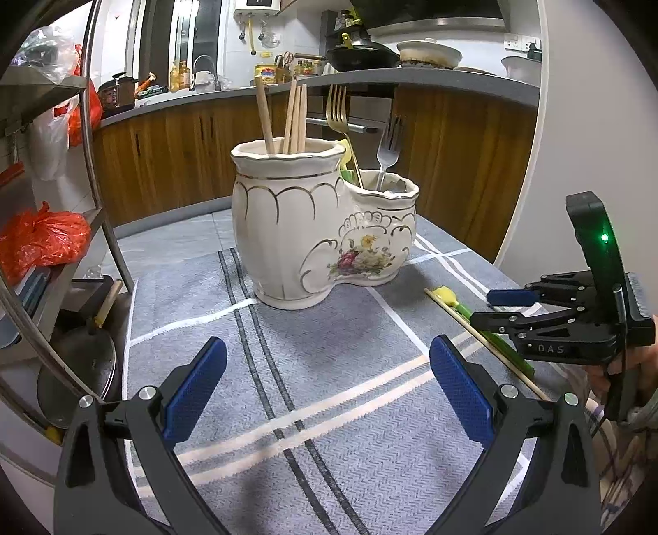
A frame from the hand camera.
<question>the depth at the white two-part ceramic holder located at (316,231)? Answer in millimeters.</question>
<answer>171 mm</answer>
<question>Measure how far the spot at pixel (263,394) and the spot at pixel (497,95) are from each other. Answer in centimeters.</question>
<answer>55.5 cm</answer>
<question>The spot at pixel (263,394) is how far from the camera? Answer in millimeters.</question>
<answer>154 mm</answer>
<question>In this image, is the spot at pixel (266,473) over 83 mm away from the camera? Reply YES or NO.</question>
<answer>YES</answer>
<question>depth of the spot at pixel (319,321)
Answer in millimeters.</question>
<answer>213 mm</answer>
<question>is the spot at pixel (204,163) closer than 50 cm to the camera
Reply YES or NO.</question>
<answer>NO</answer>
